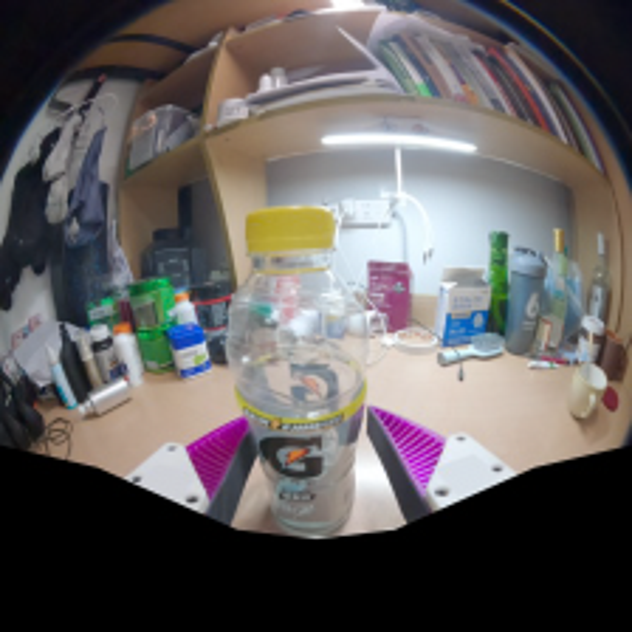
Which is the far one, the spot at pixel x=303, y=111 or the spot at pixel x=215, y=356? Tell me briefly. I'd go with the spot at pixel x=215, y=356.
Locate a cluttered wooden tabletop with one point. x=466, y=382
